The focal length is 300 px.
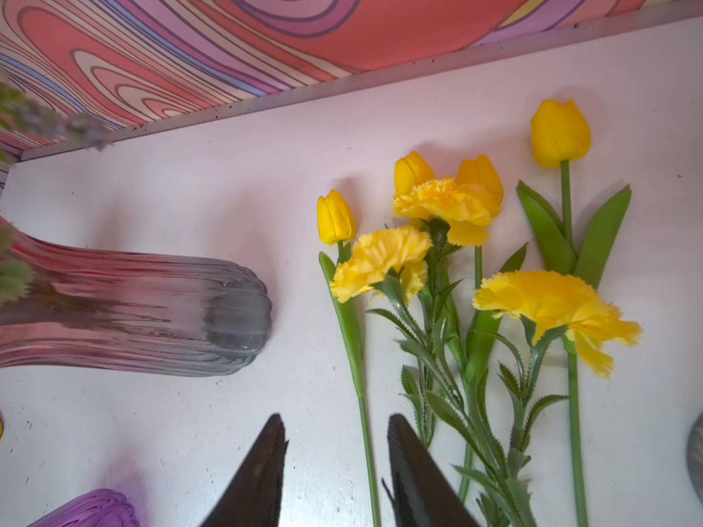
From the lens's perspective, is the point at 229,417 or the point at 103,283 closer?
the point at 103,283

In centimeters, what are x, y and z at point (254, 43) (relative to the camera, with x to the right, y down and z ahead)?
(-10.9, -22.8, 32.1)

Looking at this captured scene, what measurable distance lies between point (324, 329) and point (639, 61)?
31.7 centimetres

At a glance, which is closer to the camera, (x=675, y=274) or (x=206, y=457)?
(x=675, y=274)

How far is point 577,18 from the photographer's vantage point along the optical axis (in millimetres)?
268

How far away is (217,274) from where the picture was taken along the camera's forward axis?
24.3 cm

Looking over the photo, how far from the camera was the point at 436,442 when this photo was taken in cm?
22.7

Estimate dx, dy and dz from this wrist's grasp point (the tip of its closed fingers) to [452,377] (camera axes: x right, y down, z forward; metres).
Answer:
(0.081, 0.030, 0.132)

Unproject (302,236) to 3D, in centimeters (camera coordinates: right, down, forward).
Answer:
(-5.3, -2.7, 30.5)

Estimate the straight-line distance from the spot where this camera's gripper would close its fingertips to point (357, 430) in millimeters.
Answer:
173

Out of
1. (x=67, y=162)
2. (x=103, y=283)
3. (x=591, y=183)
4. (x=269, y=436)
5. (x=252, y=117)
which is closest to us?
(x=269, y=436)

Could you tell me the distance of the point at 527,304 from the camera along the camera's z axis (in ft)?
0.566

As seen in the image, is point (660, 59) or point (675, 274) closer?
point (675, 274)

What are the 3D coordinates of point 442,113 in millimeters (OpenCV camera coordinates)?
(84, -132, 282)

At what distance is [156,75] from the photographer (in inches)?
14.65

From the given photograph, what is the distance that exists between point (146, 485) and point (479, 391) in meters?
0.356

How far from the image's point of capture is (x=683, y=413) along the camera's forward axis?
0.620 feet

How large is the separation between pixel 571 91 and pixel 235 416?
402 mm

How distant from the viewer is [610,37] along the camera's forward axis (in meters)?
0.246

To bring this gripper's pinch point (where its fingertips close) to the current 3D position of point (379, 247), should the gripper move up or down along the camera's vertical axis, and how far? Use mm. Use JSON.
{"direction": "up", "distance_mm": 61}

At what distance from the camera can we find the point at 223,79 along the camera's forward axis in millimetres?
368

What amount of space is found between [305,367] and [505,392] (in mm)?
164

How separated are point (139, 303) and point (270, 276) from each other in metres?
0.131

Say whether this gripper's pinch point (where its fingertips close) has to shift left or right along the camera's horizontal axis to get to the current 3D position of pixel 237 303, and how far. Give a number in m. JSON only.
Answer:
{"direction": "left", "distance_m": 0.094}

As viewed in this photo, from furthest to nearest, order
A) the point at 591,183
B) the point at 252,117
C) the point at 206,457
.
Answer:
the point at 252,117 > the point at 206,457 > the point at 591,183

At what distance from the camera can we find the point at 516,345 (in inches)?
8.76

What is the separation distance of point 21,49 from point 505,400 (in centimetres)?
65.1
